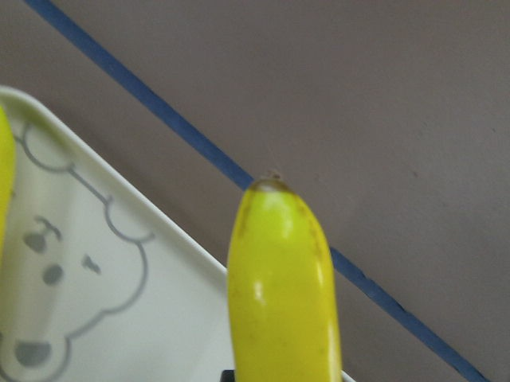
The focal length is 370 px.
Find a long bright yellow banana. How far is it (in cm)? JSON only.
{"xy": [282, 302], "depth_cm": 12.4}
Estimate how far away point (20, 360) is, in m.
0.185
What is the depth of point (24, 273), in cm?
18.9
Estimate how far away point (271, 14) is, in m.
0.239
